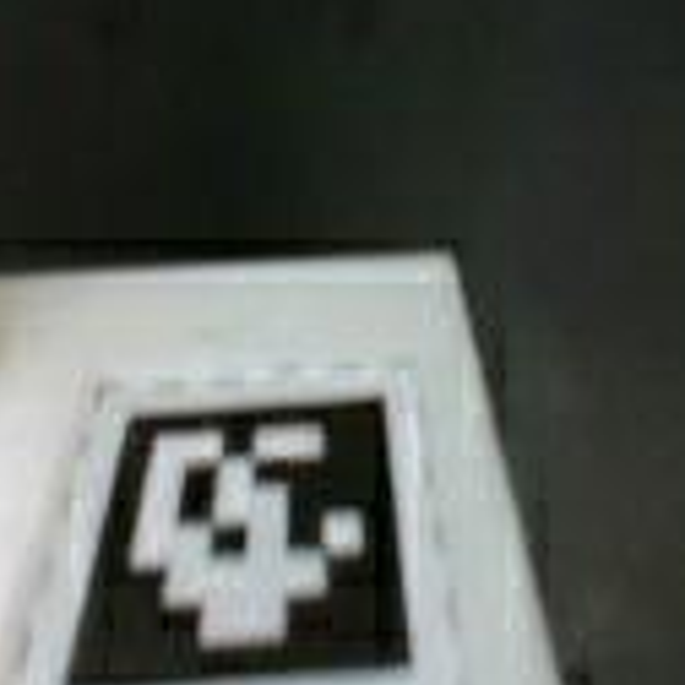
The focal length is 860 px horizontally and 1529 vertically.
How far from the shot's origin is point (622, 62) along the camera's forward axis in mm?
130

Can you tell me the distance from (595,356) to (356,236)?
41 mm

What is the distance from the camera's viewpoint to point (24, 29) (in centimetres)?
12.4

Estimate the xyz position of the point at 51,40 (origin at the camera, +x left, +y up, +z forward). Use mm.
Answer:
(43, 25, 125)

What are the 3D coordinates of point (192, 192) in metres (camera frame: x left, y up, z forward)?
(0.023, 0.013, 0.131)

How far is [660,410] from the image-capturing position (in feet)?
0.472

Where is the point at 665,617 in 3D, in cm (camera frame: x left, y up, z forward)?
(-5.7, -2.7, 15.3)

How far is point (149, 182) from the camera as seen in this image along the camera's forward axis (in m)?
0.130

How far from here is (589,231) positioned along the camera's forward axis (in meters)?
0.136

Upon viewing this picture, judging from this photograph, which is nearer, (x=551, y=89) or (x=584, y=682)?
(x=551, y=89)

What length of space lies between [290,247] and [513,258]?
1.40 inches

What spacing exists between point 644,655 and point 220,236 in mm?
86

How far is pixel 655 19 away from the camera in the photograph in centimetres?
12.9

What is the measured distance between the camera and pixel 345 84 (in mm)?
129

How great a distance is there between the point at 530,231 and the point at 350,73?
3.2cm

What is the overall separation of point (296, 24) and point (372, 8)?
11 mm

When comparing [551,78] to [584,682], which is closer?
[551,78]

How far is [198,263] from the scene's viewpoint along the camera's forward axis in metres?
0.134

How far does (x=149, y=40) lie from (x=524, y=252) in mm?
61

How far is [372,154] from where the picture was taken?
0.131 metres

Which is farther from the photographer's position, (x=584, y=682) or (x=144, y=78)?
(x=584, y=682)
